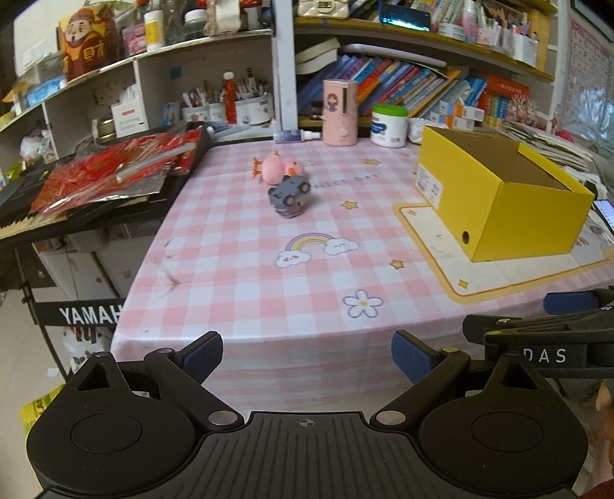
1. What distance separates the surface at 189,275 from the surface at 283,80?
545 millimetres
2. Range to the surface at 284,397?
316 millimetres
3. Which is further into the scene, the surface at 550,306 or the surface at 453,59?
the surface at 453,59
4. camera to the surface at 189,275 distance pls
324 millimetres
